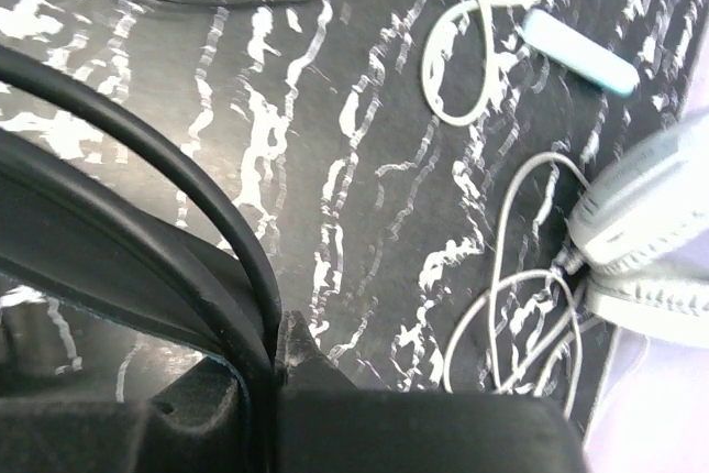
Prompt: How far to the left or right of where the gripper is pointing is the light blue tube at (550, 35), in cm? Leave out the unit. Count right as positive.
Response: 20.1

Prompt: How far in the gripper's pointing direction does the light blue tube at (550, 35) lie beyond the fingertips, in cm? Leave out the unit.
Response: 27.3

